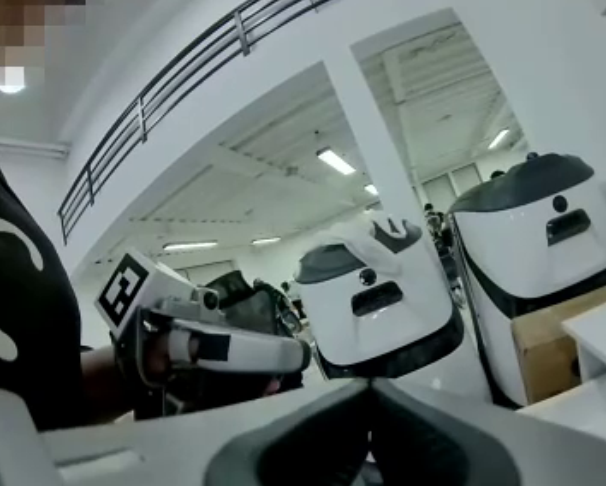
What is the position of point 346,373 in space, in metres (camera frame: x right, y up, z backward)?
(0.133, -0.447, -0.812)

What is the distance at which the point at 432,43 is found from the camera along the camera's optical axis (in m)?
1.904

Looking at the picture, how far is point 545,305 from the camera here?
0.553 metres

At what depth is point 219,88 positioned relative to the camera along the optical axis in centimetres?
206.7

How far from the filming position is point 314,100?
8.090 feet

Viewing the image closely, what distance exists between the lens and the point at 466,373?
0.732 m

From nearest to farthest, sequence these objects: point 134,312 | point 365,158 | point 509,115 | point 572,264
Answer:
point 134,312 < point 572,264 < point 365,158 < point 509,115

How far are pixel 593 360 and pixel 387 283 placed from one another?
1.942ft

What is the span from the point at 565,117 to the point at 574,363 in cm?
109.0

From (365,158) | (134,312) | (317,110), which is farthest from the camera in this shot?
(317,110)

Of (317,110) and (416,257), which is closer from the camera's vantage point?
(416,257)

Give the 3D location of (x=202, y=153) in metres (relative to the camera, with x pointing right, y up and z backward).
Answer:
(-0.965, 0.836, -2.415)

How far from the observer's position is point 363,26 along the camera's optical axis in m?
1.536

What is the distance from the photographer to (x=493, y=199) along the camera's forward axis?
66.0cm

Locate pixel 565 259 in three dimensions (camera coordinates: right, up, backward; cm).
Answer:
(78.3, -4.6, -52.4)

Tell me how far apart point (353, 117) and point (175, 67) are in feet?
7.683

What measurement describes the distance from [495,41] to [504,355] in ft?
5.453

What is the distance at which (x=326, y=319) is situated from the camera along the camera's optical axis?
84.0 cm

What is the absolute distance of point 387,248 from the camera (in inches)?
30.53

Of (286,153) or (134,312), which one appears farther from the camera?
(286,153)

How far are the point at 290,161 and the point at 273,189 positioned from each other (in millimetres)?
702

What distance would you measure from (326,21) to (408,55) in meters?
0.945

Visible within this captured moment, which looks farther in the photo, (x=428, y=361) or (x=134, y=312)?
(x=428, y=361)
